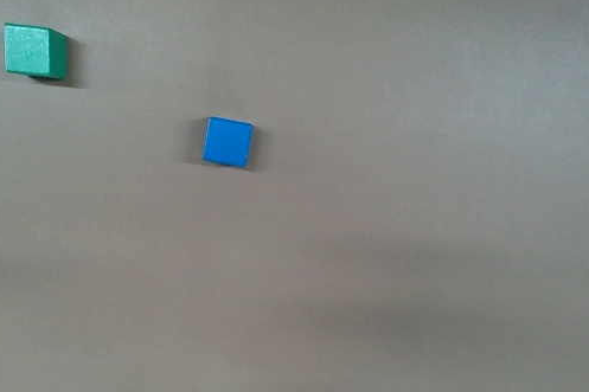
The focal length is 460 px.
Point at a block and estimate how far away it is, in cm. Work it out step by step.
Location: (34, 49)
Edge pixels: (5, 48), (66, 54)
Size in pixels = sqrt((66 - 5)^2 + (54 - 48)^2) = 61 px
Real size: about 6.4 cm
Distance from the camera = focal length * real size / size in pixels = 460 * 6.4 / 61 = 48.3 cm
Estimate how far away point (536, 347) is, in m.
0.660
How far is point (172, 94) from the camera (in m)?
0.555
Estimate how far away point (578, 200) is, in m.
0.599
